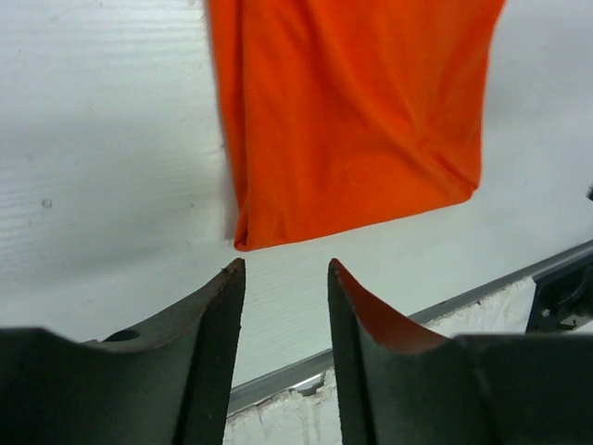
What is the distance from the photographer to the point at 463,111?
0.253 metres

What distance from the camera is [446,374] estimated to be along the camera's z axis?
41mm

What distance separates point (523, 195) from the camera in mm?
337

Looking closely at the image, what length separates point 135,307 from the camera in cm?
19.7

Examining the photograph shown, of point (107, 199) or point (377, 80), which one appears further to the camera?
point (377, 80)

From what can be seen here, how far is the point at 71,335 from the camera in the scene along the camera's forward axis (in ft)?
0.608

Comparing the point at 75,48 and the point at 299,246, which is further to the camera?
the point at 299,246

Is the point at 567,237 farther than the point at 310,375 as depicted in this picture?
Yes

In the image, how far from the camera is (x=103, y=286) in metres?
0.186

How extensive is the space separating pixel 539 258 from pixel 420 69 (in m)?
0.279

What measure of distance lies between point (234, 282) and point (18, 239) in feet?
0.370

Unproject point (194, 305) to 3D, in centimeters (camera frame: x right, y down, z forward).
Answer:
(-2.8, 2.1, 9.4)

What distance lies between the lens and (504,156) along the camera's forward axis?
307 mm

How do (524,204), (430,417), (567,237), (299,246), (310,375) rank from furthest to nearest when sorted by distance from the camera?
(567,237) → (524,204) → (310,375) → (299,246) → (430,417)

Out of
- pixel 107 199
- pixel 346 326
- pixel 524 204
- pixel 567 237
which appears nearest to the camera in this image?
pixel 346 326

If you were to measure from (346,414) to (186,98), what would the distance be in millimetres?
155

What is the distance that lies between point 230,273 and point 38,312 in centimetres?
11.8

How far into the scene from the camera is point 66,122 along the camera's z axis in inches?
6.20

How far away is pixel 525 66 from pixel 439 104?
103 millimetres

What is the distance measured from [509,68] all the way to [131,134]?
0.904 ft

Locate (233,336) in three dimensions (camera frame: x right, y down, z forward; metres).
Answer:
(-0.023, 0.037, 0.121)

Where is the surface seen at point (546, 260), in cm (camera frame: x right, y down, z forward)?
(26.9, 3.8, 39.5)

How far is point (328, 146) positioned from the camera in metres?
0.209
